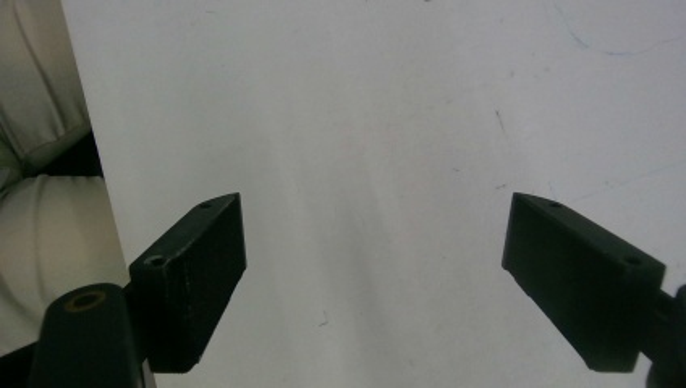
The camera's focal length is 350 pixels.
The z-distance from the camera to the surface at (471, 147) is 0.207 m.
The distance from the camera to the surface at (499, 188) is 0.203 m.
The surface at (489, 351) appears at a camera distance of 0.192 m.
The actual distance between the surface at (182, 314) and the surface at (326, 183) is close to 0.142 m.
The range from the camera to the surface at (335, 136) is 0.209 m.
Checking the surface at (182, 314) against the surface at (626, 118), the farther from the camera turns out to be the surface at (626, 118).
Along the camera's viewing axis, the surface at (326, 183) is 0.205 m out.
